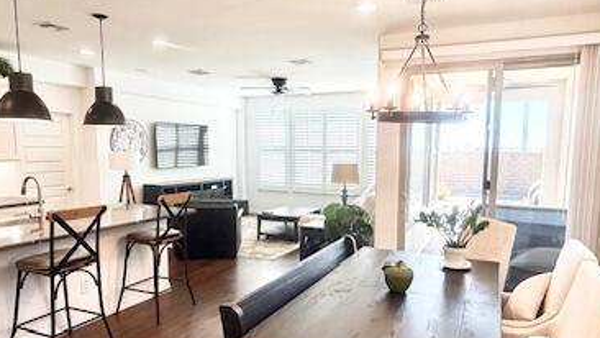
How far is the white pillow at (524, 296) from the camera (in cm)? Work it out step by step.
Endpoints: (504, 295), (546, 295)
Actual span ≈ 24.7 cm
Span in the image = 546 - 504 = 42 px
Focal length ≈ 440 px
Depth = focal length * actual span / span in the image = 440 * 24.7 / 42 = 258.8 cm
